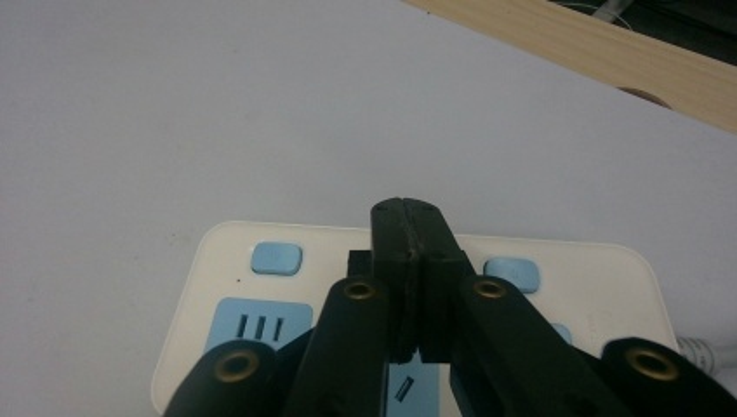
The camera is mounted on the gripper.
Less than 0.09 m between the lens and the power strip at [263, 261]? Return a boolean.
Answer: False
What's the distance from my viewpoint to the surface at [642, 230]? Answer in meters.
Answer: 0.174 m
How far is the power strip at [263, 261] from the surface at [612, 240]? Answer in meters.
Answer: 0.154 m
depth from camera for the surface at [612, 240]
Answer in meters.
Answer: 0.172 m
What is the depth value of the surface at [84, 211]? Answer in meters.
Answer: 0.191 m
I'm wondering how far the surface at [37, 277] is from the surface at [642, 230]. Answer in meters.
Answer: 0.280 m
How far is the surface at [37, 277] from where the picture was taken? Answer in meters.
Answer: 0.172 m
